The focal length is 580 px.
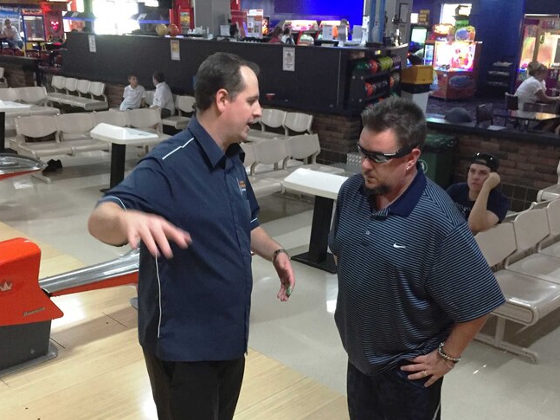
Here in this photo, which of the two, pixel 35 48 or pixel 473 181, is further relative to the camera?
pixel 35 48

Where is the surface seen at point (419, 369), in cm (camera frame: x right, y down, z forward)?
(44, 51, 183)

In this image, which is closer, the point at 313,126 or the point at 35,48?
the point at 313,126

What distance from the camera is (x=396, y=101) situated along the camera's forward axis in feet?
5.87

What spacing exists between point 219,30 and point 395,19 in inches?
134

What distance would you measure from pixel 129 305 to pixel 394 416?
2.67m

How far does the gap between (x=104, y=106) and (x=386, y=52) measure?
560 cm

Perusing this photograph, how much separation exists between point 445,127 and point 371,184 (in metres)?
5.75

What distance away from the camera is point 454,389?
3.32 metres

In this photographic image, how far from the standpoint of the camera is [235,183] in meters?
1.86

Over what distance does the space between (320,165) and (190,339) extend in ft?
16.7

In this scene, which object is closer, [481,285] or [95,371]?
[481,285]

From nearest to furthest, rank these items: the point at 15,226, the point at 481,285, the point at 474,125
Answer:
the point at 481,285, the point at 15,226, the point at 474,125

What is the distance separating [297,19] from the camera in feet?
61.6

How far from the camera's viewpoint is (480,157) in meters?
3.67

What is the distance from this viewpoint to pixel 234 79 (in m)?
1.75

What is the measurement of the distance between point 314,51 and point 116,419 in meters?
6.01

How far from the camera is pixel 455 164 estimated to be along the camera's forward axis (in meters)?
7.18

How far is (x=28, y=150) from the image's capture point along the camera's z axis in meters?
7.20

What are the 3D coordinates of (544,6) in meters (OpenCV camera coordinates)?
(7.06, -5.42, 15.22)

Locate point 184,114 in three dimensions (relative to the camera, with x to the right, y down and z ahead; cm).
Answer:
(-162, -163, 988)

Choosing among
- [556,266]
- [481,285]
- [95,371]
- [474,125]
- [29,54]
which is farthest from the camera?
[29,54]

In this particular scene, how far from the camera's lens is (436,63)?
646 inches
